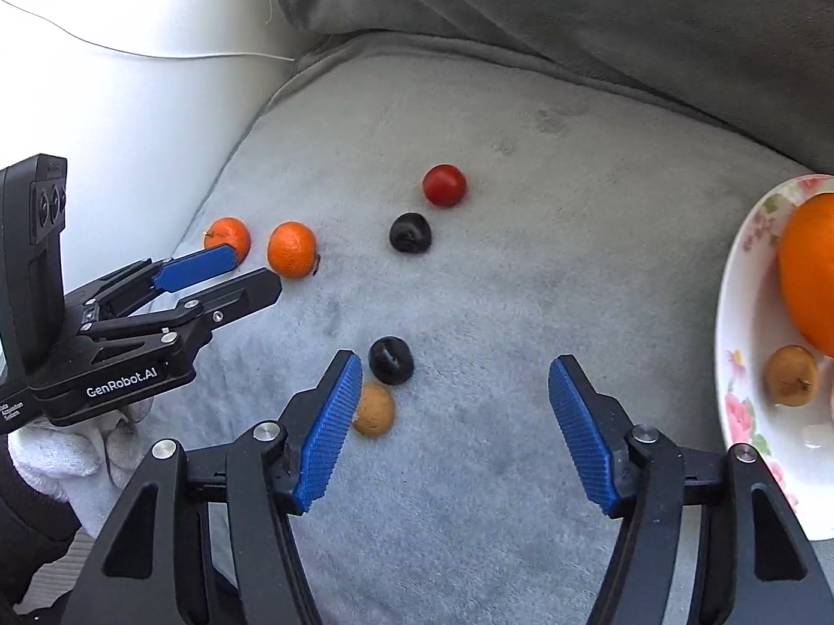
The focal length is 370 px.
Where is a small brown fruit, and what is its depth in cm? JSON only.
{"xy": [373, 409], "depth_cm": 16.6}
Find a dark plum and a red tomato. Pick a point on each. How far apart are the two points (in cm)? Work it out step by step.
Dark plum: at (411, 233), depth ≈ 20.3 cm
Red tomato: at (444, 185), depth ≈ 20.4 cm
Gap across the image ≈ 3.3 cm
Depth gap = 20.4 - 20.3 = 0.1 cm
Total distance = sqrt(gap across the image^2 + depth gap^2) = sqrt(3.3^2 + 0.1^2) = 3.3 cm
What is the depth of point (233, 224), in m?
0.25
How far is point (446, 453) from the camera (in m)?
0.16
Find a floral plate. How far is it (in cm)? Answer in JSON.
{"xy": [750, 427], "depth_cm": 10.3}
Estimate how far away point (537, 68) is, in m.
0.24
